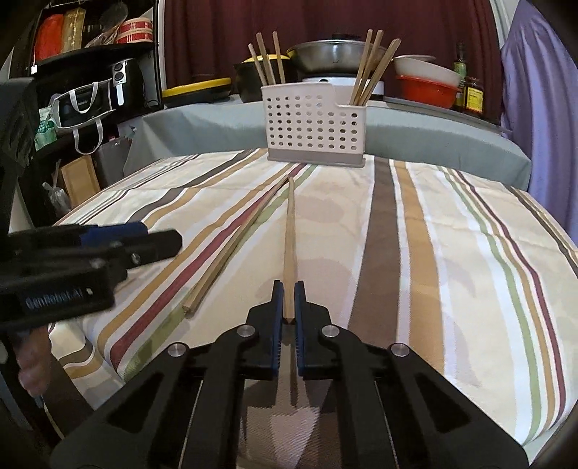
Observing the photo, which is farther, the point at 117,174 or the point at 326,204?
the point at 117,174

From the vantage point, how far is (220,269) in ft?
0.544

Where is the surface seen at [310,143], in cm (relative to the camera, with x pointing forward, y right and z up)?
(36.5, 3.5, 15.6)

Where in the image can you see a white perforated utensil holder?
[315,125]

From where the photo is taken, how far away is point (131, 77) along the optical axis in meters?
0.676

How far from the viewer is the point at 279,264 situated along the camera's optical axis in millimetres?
167

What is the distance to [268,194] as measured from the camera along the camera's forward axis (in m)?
0.274

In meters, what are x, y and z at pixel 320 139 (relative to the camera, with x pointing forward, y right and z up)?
(0.356, 0.053, 0.161)

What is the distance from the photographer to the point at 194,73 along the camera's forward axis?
0.951m

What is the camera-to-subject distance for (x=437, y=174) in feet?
1.092

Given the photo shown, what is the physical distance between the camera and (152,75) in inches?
31.83

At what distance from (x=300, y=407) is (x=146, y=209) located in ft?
0.994

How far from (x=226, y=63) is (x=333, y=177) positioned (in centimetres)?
108.6

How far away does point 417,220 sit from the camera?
0.208m

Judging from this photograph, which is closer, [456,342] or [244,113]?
[456,342]

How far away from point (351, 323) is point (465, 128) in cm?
56.8

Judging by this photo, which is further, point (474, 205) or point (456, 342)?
point (474, 205)

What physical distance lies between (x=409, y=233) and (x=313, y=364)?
17.1 centimetres
